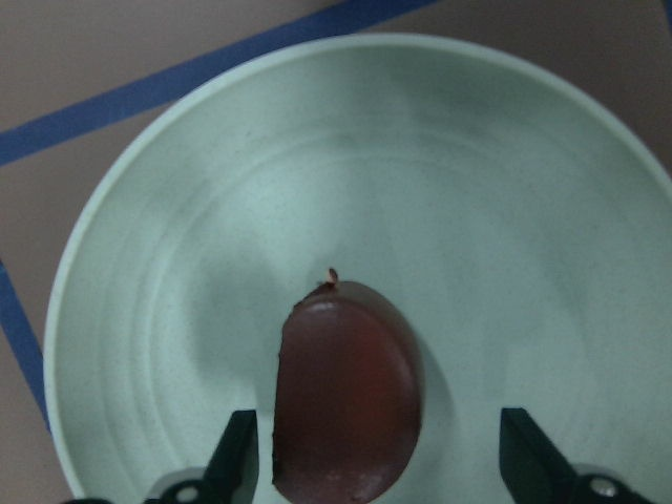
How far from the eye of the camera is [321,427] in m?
0.132

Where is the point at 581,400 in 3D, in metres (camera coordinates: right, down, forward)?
(0.081, 0.049, 0.162)

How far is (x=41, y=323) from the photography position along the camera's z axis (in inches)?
6.56

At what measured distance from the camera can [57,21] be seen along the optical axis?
152 millimetres

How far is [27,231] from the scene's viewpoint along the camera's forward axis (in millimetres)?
162

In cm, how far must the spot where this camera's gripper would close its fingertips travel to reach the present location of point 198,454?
6.2

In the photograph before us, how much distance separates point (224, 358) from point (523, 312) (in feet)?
0.329

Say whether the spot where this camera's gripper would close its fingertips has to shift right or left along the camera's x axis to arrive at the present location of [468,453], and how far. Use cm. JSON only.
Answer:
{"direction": "right", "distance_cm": 3.2}

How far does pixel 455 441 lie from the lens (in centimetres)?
16.7

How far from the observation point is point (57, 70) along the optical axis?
0.154 metres

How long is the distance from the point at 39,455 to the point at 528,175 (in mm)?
193

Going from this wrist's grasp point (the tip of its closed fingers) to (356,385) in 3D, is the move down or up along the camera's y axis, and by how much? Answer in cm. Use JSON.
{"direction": "up", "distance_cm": 2.2}

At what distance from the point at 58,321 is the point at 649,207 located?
172mm

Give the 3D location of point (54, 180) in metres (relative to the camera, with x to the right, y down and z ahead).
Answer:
(-0.093, -0.024, 0.159)

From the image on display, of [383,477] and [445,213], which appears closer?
[383,477]

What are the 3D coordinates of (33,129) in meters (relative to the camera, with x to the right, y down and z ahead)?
(-0.099, -0.040, 0.157)

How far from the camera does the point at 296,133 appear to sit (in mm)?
149

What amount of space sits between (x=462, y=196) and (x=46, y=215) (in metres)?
0.136

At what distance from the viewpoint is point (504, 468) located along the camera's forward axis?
0.146m

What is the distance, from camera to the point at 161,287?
15.7cm

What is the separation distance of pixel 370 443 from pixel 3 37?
6.58 inches

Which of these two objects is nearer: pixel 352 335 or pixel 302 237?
pixel 352 335

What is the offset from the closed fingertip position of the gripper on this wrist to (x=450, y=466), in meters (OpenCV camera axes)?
(0.026, 0.016, 0.008)

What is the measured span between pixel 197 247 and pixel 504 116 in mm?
102
